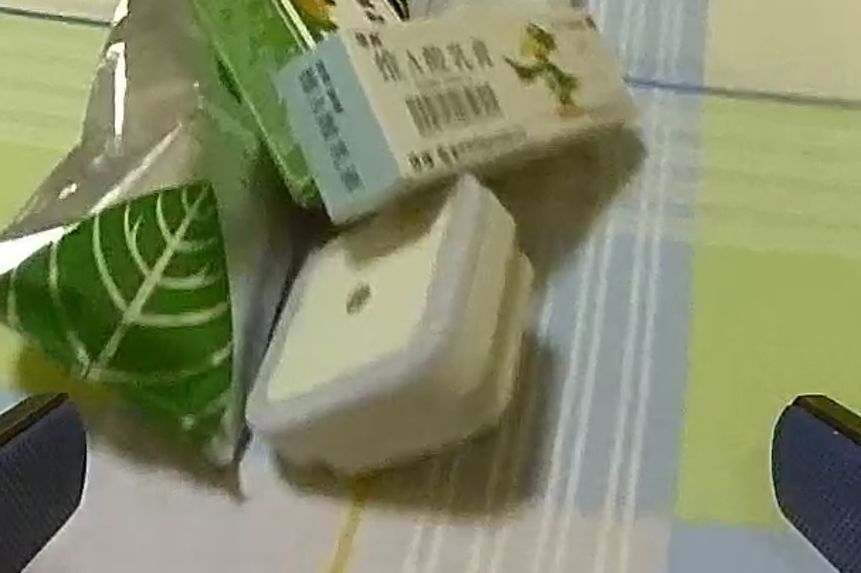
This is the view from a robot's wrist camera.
Query: I need the width of the small white-green carton at [403, 105]. No need to be exact. Tell me briefly.
Result: 43 mm
Query: Depth reading at the small white-green carton at [403, 105]? No need to be exact. Tell me briefly.
Result: That's 248 mm.
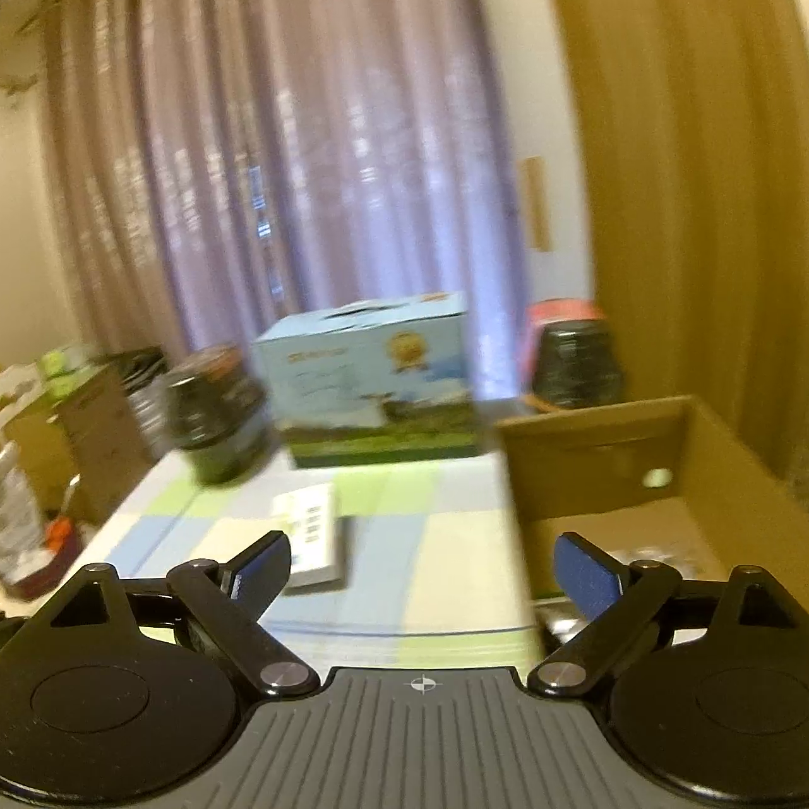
Query: I need the width of the cardboard box at [369, 383]. No need to be exact. Tell me briefly.
Result: 263 mm
Query: Depth reading at the cardboard box at [369, 383]? No need to be exact. Tell me briefly.
Result: That's 596 mm.
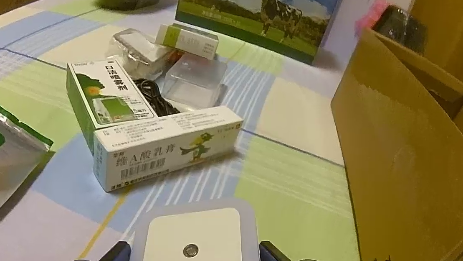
Query: Depth reading at the small white-green carton at [130, 152]? No need to be exact. Tell me briefly.
Result: That's 208 mm.
